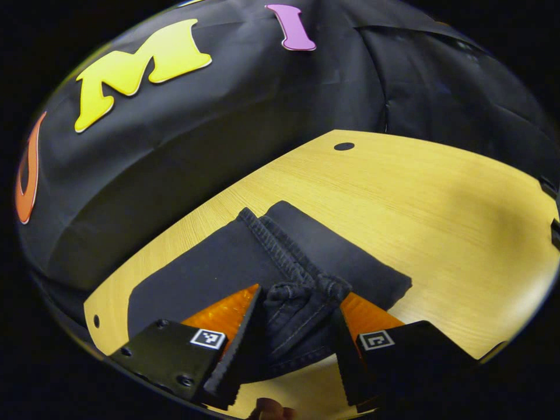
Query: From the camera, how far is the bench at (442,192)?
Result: Estimated at 0.22 metres.
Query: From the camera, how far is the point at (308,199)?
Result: Estimated at 0.32 metres.
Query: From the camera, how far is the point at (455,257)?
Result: Estimated at 0.14 metres.
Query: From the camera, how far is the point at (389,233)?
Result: Estimated at 0.20 metres.
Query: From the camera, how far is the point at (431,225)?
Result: Estimated at 0.18 metres.
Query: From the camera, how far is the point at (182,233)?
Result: Estimated at 0.37 metres.
